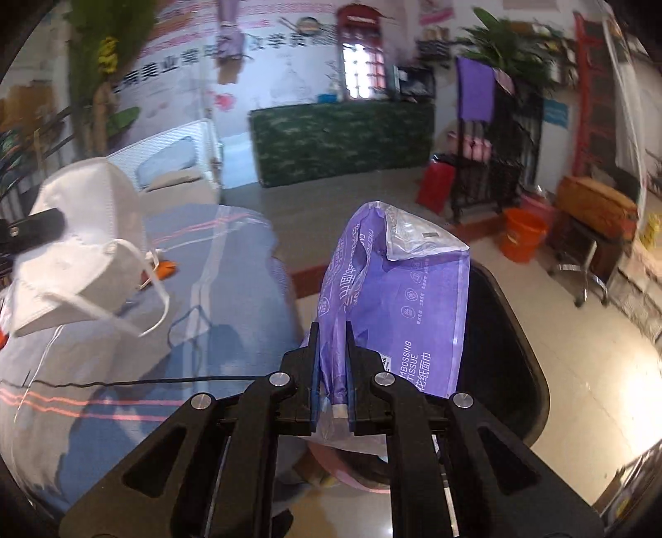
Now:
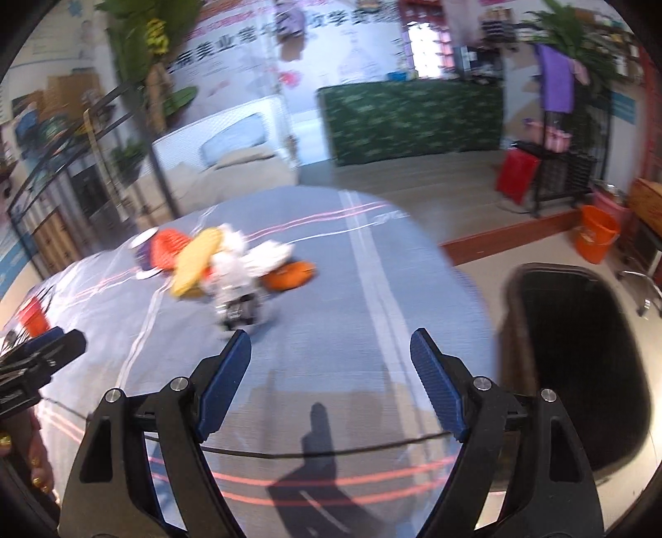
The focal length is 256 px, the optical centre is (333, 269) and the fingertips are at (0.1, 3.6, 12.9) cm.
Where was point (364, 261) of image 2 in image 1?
[211, 259]
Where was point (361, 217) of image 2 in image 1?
[224, 225]
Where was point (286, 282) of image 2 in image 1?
[155, 276]
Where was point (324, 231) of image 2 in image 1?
[196, 238]
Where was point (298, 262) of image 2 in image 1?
[166, 262]
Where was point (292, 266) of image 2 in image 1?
[161, 264]
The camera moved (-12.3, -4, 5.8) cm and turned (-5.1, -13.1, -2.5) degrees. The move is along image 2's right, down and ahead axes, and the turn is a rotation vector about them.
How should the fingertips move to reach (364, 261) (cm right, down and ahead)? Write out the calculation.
In image 1: (211, 259)
Lens distortion: too large to triangulate
Estimated depth ≈ 28.8 cm
Right of the camera ≈ 3.6 cm
Down from the camera ≈ -0.8 cm
From the fingertips = (right, down, depth) - fingertips = (3.6, -0.8, 28.8) - (0.1, 3.6, 12.9) = (3.5, -4.4, 15.9) cm
Would closing now pinch that exact spot? no
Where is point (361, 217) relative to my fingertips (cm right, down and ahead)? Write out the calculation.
In image 1: (224, 225)
Lens distortion: too large to triangulate
Estimated depth ≈ 36.2 cm
Right of the camera = (x - centre x) * depth / focal length = (361 - 333) * 36.2 / 256 = 4.0 cm
Down from the camera = (y - centre y) * depth / focal length = (217 - 269) * 36.2 / 256 = -7.4 cm
From the fingertips = (right, down, depth) - fingertips = (4.0, -7.4, 36.2) - (0.1, 3.6, 12.9) = (3.9, -11.0, 23.3) cm
Would closing now pinch that exact spot? no
